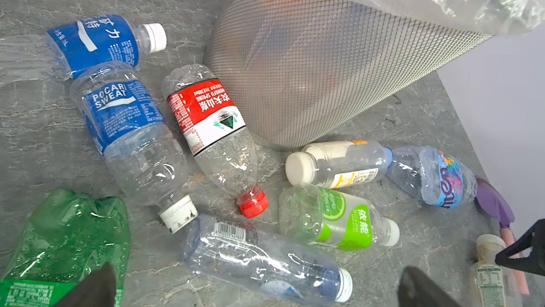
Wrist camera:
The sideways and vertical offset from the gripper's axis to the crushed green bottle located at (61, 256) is 14.3 cm to the left and 10.6 cm down.
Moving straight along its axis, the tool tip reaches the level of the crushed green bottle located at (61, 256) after 10.2 cm.
